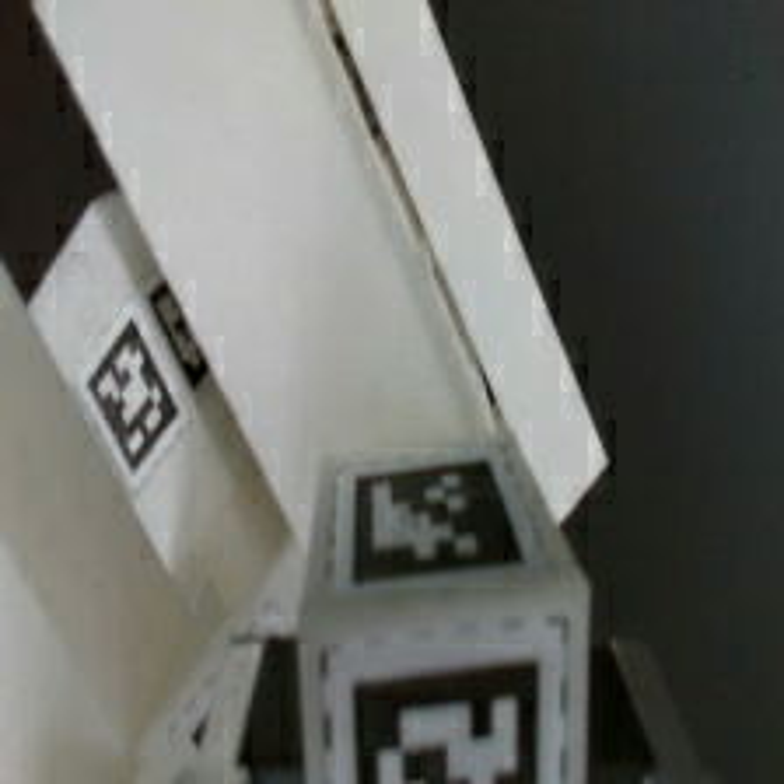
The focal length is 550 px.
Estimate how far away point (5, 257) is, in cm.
18.8
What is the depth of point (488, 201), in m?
0.156
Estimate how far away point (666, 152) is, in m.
0.179
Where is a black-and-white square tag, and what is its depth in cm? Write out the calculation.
Pixel: (470, 726)
Edge pixels: (358, 724), (533, 724)
Apparent size = 533 − 358 = 175 px
Physical size ≈ 1.9 cm
Distance from the camera = focal length × physical size ÷ apparent size = 550 × 1.9 ÷ 175 = 6.0 cm
